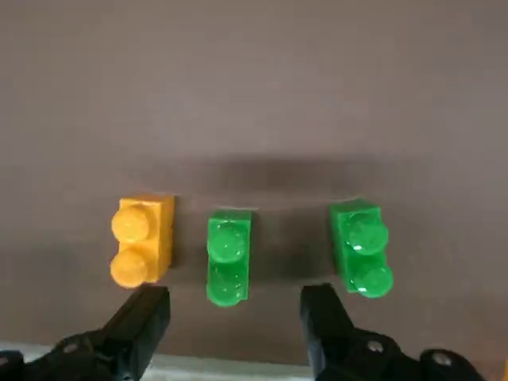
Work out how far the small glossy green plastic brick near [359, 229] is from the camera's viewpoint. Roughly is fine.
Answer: Roughly 21 cm.
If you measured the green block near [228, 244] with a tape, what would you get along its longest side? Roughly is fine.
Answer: close to 7 cm
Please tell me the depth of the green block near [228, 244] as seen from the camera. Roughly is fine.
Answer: 21 cm, roughly.
